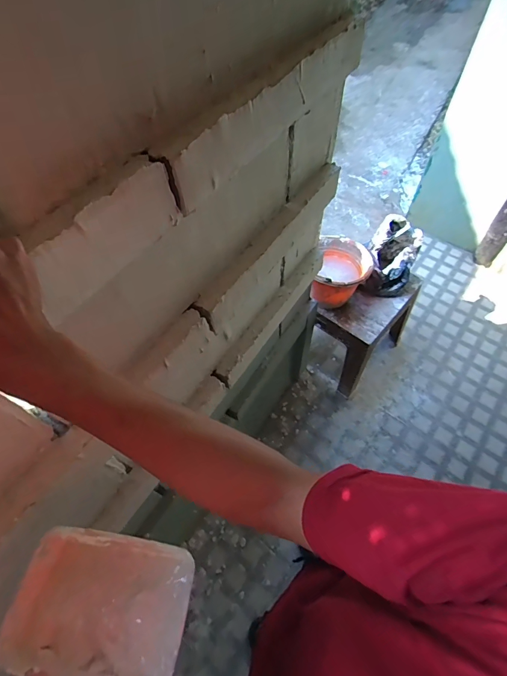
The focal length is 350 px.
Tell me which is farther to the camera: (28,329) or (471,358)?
(471,358)

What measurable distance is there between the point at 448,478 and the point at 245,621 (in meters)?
0.952

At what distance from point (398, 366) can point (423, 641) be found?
164.1 cm

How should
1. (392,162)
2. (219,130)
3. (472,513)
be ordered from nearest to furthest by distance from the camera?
(472,513), (219,130), (392,162)

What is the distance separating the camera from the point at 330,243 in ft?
4.540

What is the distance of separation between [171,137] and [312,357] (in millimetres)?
1438

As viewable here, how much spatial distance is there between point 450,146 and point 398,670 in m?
2.015

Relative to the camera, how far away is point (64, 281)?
1.103ft

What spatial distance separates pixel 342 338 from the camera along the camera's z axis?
4.577ft

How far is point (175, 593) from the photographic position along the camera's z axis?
1.120 feet

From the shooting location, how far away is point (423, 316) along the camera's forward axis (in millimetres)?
1877

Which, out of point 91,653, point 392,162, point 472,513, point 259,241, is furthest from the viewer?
point 392,162

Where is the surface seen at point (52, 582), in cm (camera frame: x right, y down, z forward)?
(-20.4, 24.9, 35.3)

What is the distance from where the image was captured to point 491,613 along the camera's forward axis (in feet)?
0.579

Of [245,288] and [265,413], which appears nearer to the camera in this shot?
[245,288]

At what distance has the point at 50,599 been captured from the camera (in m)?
0.346

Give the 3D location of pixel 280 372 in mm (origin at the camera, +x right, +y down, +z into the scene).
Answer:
(123, 159, 1596)

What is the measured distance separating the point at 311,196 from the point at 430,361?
1.301 m

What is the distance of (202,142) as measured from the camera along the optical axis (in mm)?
406

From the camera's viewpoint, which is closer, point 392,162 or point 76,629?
point 76,629

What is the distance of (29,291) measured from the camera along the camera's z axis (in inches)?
9.52

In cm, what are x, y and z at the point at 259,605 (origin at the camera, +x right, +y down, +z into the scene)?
(2.0, 95.3, 123.5)

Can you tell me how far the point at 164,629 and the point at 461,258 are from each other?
7.151 feet
